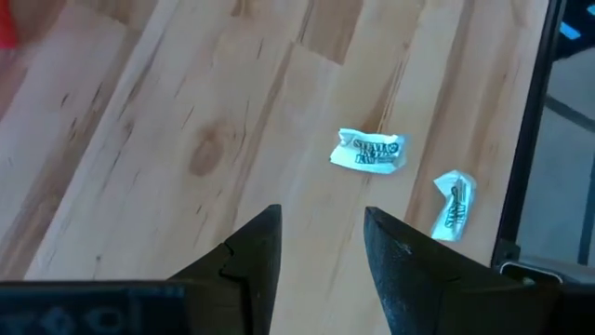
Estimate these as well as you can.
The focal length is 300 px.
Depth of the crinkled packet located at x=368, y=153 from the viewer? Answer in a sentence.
The crinkled packet located at x=368, y=153 is at a depth of 22.0 centimeters.
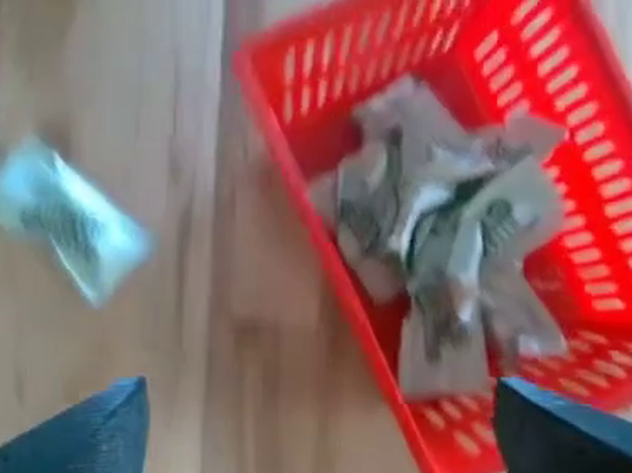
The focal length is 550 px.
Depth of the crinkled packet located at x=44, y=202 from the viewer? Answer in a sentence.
The crinkled packet located at x=44, y=202 is at a depth of 20.7 centimeters.
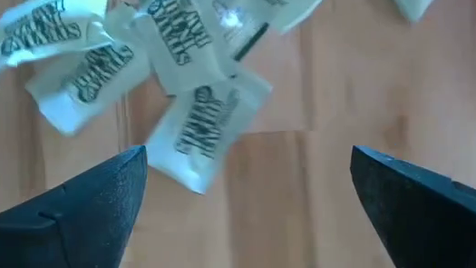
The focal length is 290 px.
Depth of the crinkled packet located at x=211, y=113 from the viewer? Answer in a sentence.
The crinkled packet located at x=211, y=113 is at a depth of 13.3 centimeters.
